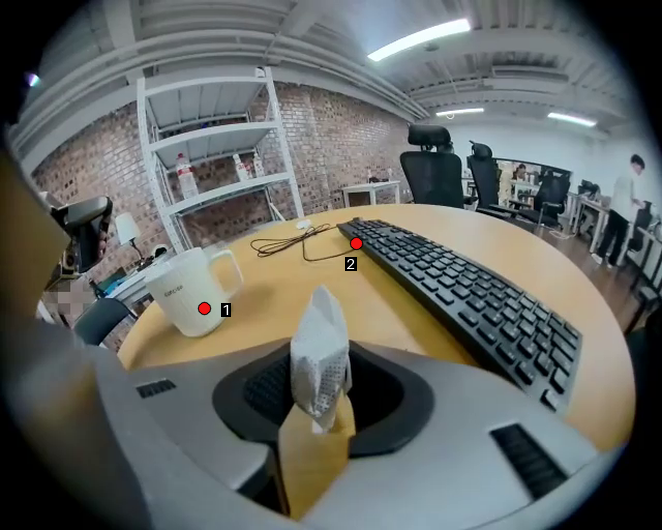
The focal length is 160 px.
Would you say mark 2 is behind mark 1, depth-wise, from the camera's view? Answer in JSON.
{"answer": true}
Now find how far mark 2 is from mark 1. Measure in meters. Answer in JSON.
{"answer_m": 0.27}
